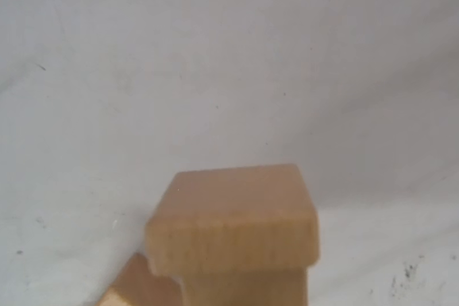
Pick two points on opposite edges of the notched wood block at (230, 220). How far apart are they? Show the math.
Actual size: about 3.0 cm
Edges: (147, 226), (316, 214)
Size in pixels = sqrt((316 - 147)^2 + (226 - 214)^2) = 169 px
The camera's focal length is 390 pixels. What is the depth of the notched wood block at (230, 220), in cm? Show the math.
Distance = focal length * actual size / size in pixels = 390 * 3.0 / 169 = 6.9 cm
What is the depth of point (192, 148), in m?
0.147
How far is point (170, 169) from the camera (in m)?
0.148
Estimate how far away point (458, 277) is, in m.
0.157
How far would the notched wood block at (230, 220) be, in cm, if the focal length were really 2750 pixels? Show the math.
Distance = focal length * actual size / size in pixels = 2750 * 3.0 / 169 = 48.8 cm
